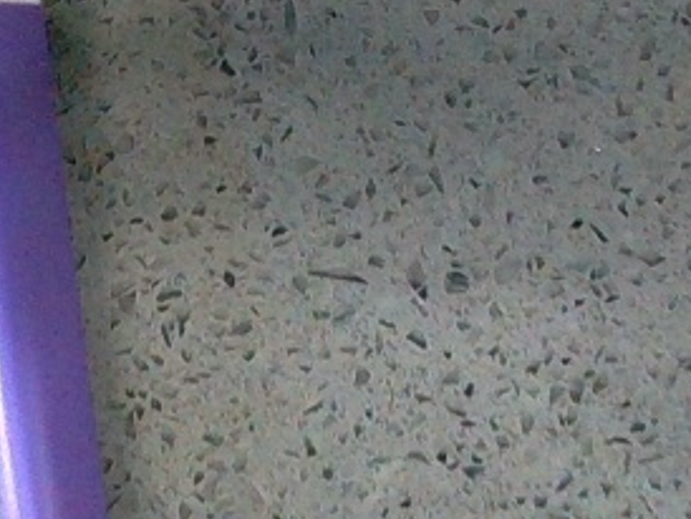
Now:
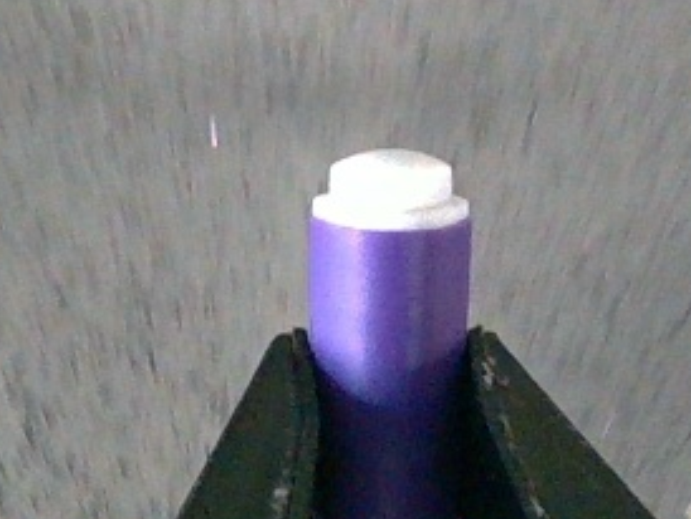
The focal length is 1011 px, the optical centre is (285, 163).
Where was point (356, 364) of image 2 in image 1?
moved
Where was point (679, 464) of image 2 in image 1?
out of view
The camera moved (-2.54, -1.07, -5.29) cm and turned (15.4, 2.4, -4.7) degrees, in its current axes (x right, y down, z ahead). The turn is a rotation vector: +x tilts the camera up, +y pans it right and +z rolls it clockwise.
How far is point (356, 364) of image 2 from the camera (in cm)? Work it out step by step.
Same point in image 1: it moved, so can't triangulate
Depth ≈ 8.8 cm
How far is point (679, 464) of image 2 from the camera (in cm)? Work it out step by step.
Same point in image 1: out of view, so can't triangulate
Depth ≈ 19.5 cm
